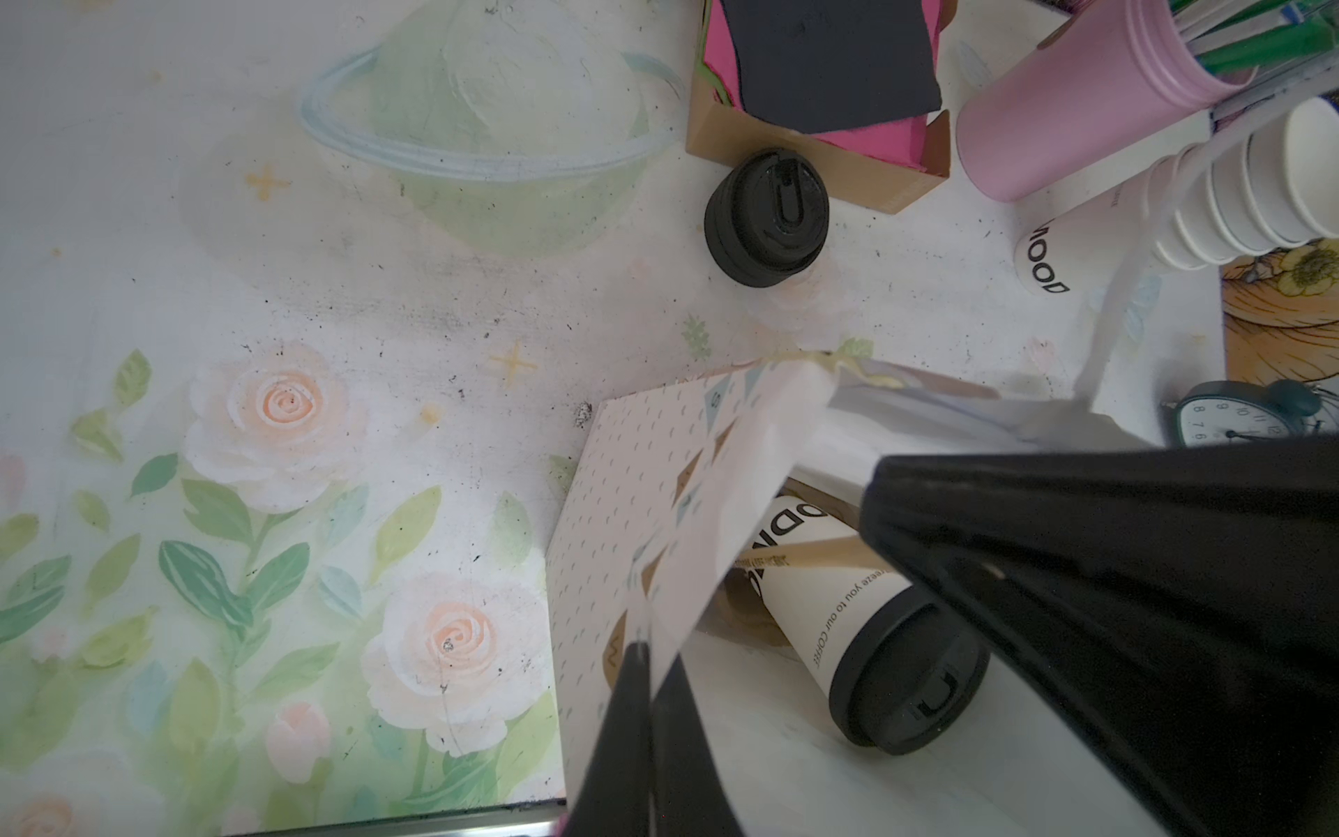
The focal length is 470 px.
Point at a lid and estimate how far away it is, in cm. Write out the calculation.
Position in the image: (764, 224)
Endpoints: (734, 169), (801, 269)
Apparent size = √((801 − 734)² + (269 − 169)²) = 120 px
Real size ≈ 8.5 cm
Depth = focal length × real size / apparent size = 470 × 8.5 / 120 = 33.3 cm
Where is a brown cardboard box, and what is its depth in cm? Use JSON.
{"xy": [727, 134], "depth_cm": 35.9}
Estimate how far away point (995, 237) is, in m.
0.46
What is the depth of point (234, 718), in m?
0.27
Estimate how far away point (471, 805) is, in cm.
29.8
